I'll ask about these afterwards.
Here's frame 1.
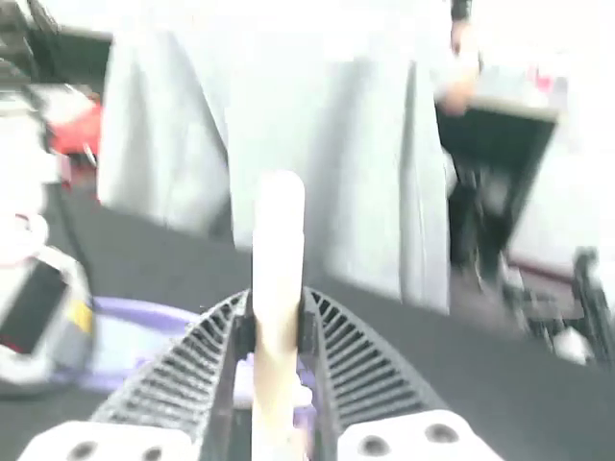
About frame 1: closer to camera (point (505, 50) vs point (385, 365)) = point (385, 365)
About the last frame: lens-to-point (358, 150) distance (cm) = 58
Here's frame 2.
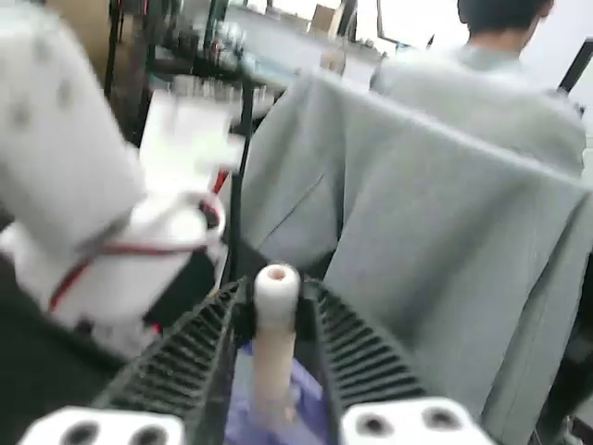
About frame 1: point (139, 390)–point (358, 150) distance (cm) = 52
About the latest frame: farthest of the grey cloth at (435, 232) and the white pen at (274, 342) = grey cloth
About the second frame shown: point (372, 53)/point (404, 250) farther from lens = point (372, 53)
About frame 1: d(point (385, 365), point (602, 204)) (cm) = 158
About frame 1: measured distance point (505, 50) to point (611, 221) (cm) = 64
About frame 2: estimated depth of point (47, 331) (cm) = 36
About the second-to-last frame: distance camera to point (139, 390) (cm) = 9
